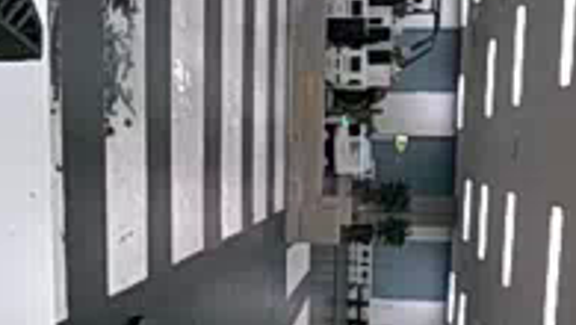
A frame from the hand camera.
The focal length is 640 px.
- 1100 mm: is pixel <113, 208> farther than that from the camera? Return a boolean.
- True
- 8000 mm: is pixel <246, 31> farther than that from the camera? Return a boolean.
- False
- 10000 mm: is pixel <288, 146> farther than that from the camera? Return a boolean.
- False
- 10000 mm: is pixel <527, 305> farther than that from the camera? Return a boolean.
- False
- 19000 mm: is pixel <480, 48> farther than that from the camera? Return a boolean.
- False
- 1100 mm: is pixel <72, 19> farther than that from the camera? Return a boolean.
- True
